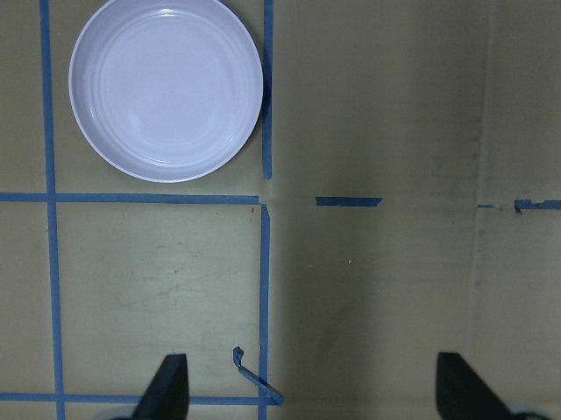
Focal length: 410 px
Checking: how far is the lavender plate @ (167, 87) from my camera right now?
about 0.440 m
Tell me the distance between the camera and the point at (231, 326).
about 0.474 m
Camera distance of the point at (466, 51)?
about 0.441 m
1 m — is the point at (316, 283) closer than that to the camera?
yes
